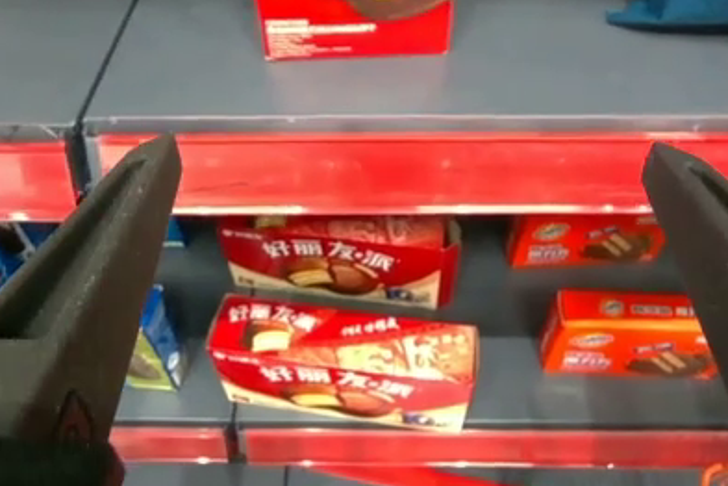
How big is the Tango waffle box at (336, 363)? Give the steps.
Real span: about 23.1 cm
Endpoints: (208, 346), (472, 381)
Apparent span = sqrt((472 - 208)^2 + (381 - 346)^2) = 266 px
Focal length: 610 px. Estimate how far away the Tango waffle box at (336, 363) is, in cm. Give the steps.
Distance from the camera = focal length * real span / apparent span = 610 * 23.1 / 266 = 53.0 cm
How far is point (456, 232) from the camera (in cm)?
60.4
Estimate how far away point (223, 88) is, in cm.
30.2
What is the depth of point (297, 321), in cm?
54.2
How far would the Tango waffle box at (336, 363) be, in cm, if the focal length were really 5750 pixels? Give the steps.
Distance from the camera = focal length * real span / apparent span = 5750 * 23.1 / 266 = 499.3 cm
